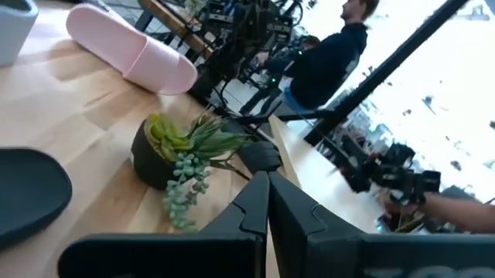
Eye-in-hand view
The fingertips would come level with the small trailing plant at (189, 149) after a forward move of 8.1 in.
The fingertips would come level with the black slide at (35, 181) after a forward move of 3.1 in.
Measured sideways from the fingers, the position of the black slide at (35, 181) is 7.2 in to the left.
